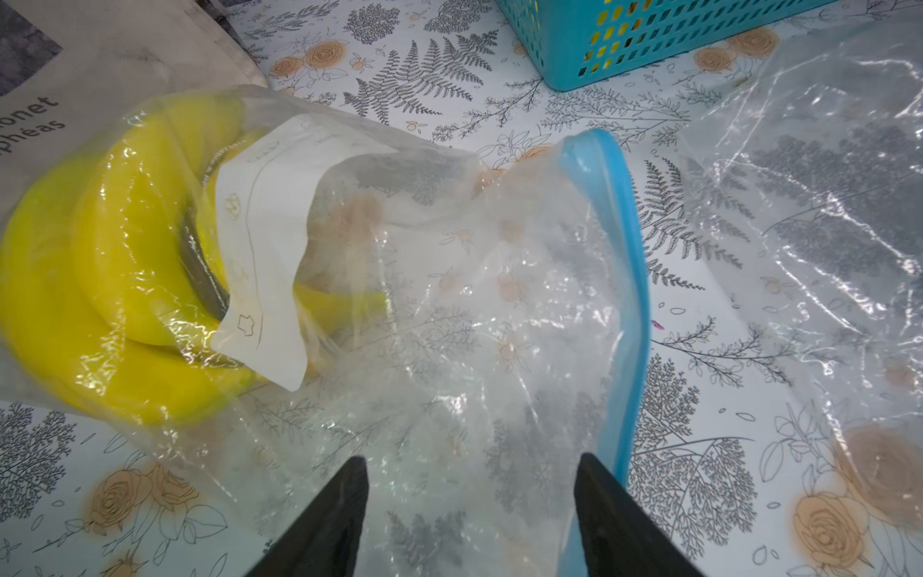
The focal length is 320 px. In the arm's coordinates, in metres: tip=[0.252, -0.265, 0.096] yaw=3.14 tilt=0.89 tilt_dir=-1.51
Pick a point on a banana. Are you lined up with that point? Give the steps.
Banana: pixel (142, 189)
Where the gripper would land, going straight down: (478, 456)
Offset right in the image ≈ -0.154 m
Offset up in the image ≈ 0.110 m
Image right, in the arm's axes = (cos(yaw), sin(yaw)) = (cos(3.14), sin(3.14)) = (-1.000, 0.002)
Image up, in the arm's axes = (-sin(yaw), cos(yaw)) = (-0.002, -1.000)
Move = offset right × image right + offset up × image up = -0.154 × (-1.000, 0.002) + 0.110 × (-0.002, -1.000) = (0.154, -0.110) m
Target = tip + move = (0.252, -0.265) + (0.154, -0.110) = (0.406, -0.375) m
Distance to move = √(0.154² + (-0.110)²) = 0.189 m
Lined up (within 0.02 m)? 0.189 ≥ 0.02, so no
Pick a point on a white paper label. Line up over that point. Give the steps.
White paper label: pixel (267, 181)
Where the gripper would land, going straight down: (478, 456)
Offset right in the image ≈ -0.087 m
Offset up in the image ≈ 0.105 m
Image right, in the arm's axes = (cos(yaw), sin(yaw)) = (cos(3.14), sin(3.14)) = (-1.000, 0.002)
Image up, in the arm's axes = (-sin(yaw), cos(yaw)) = (-0.002, -1.000)
Move = offset right × image right + offset up × image up = -0.087 × (-1.000, 0.002) + 0.105 × (-0.002, -1.000) = (0.087, -0.105) m
Target = tip + move = (0.252, -0.265) + (0.087, -0.105) = (0.339, -0.370) m
Distance to move = √(0.087² + (-0.105)²) = 0.136 m
Lined up already (within 0.02 m)? 0.136 ≥ 0.02, so no
